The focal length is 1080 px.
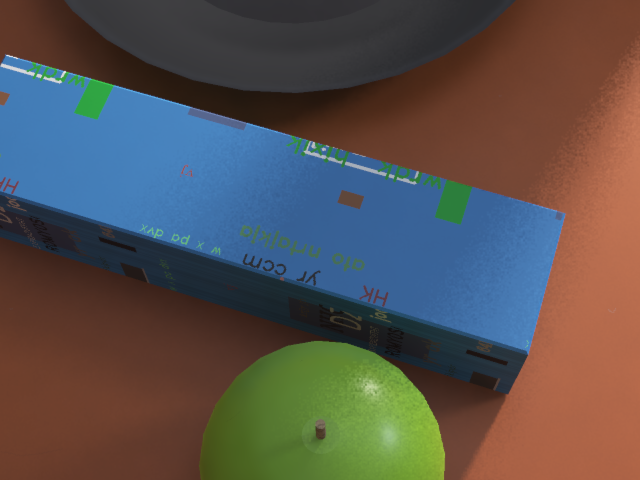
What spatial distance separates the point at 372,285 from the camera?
1.025 ft

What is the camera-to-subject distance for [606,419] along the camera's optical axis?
1.102ft

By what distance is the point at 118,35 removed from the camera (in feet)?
1.211

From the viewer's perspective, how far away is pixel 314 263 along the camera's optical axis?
31.6 cm

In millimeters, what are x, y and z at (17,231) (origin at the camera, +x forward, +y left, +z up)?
(353, 99, 3)

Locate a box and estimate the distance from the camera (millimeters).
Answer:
(273, 224), 321 millimeters

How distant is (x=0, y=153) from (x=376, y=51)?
13.1 cm

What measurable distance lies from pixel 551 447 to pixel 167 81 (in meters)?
0.184

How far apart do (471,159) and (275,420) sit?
140 millimetres

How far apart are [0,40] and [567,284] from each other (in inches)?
8.74

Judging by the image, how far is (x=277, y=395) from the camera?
27.9cm

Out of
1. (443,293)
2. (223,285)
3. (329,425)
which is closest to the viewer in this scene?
(329,425)

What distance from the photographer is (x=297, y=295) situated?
321 mm

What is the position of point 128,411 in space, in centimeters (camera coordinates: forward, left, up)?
(33.9, 6.0, -5.4)

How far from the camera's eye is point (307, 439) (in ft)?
0.890

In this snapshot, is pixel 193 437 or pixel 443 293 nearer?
pixel 443 293

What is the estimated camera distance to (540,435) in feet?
1.096

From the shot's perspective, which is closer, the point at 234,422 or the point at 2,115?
the point at 234,422
